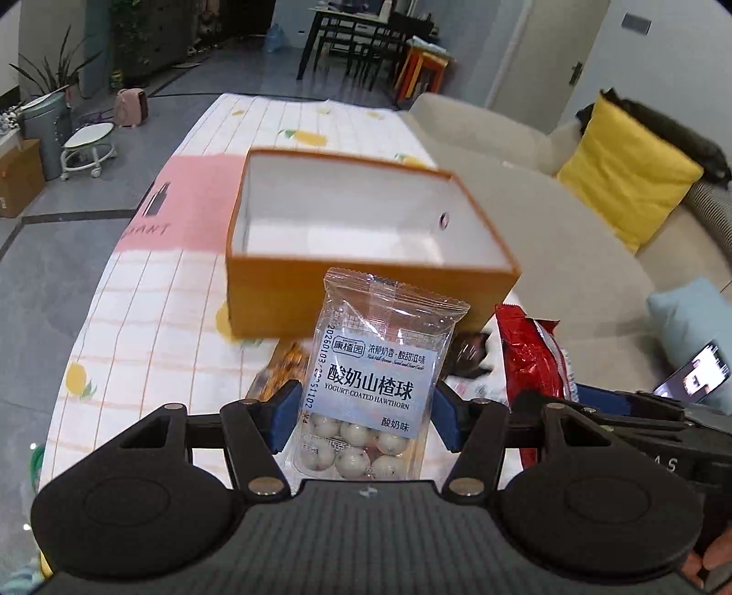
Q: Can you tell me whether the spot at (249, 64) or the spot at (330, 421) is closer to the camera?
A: The closer one is the spot at (330, 421).
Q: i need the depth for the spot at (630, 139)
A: I'd say 28.3 inches.
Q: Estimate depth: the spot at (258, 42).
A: Somewhere near 145.1 inches.
